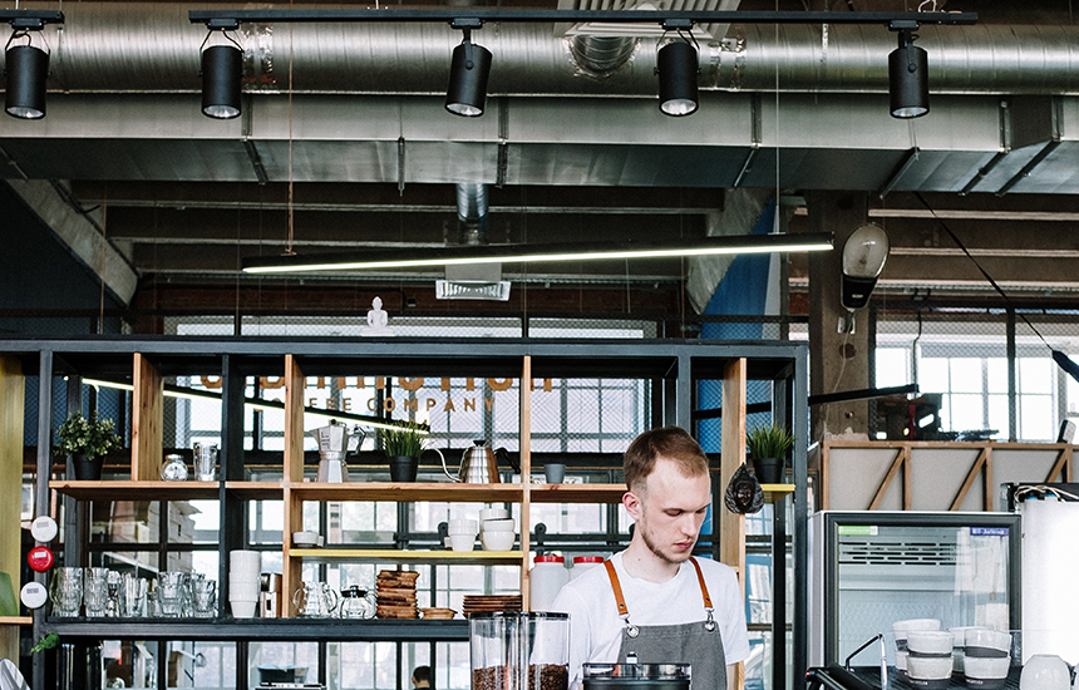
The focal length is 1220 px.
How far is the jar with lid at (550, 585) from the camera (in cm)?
492.6
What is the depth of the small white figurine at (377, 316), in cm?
540.6
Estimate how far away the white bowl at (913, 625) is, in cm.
300.2
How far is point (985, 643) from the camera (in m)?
2.838
